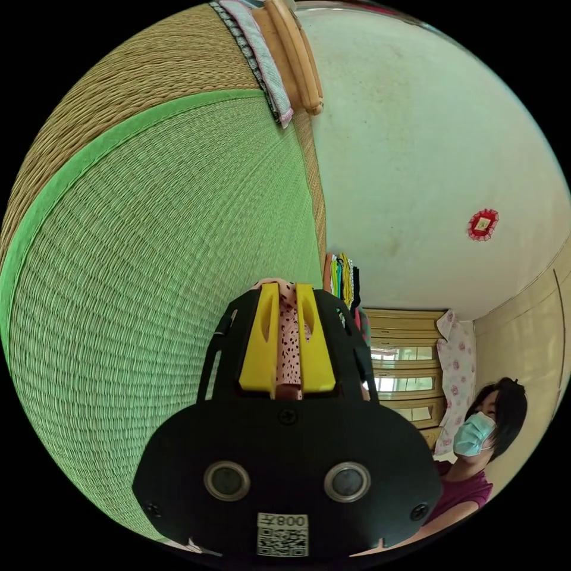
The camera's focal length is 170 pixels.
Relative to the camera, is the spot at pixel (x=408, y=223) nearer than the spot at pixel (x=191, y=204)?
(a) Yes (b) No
b

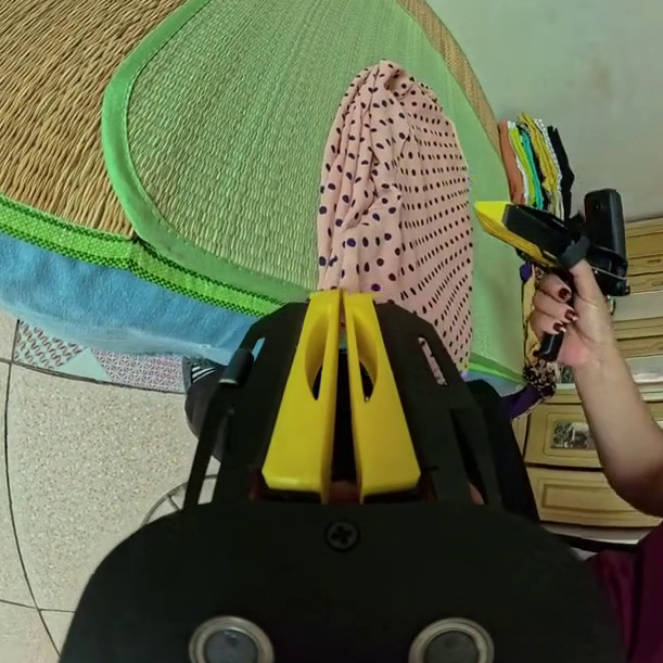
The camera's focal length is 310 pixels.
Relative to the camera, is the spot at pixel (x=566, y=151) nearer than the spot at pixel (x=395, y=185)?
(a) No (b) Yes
a

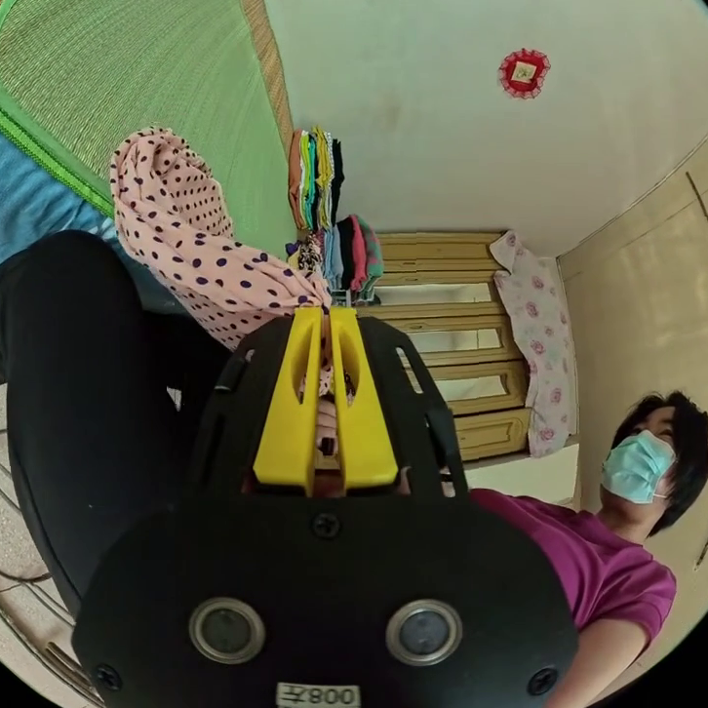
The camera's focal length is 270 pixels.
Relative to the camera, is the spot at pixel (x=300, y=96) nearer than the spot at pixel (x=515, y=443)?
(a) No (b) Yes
b

